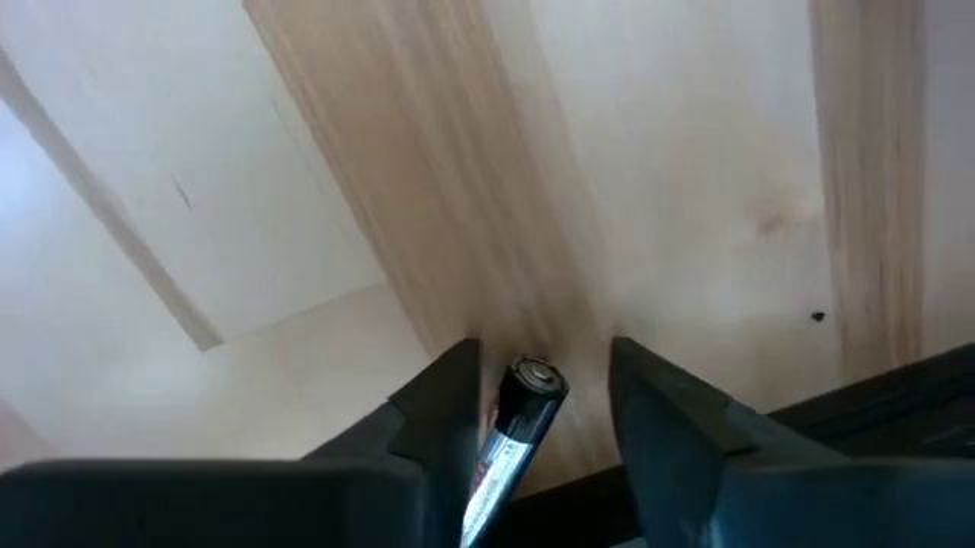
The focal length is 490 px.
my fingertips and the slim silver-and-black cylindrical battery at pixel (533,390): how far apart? 1.1cm
